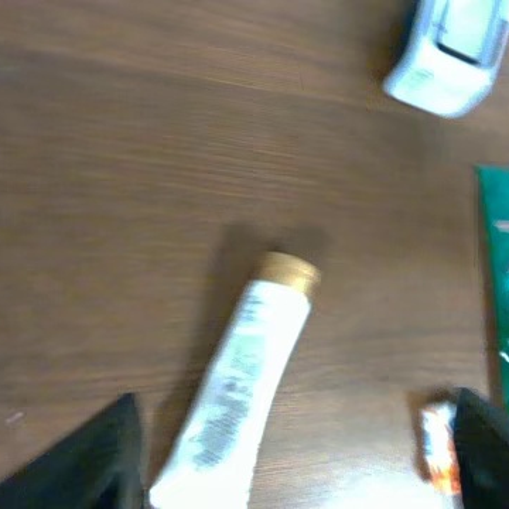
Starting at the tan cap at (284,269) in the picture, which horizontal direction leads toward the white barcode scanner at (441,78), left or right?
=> Right.
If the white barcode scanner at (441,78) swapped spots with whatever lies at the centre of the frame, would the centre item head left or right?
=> Right.
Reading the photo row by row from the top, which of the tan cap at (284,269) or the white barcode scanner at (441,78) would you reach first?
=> The white barcode scanner.
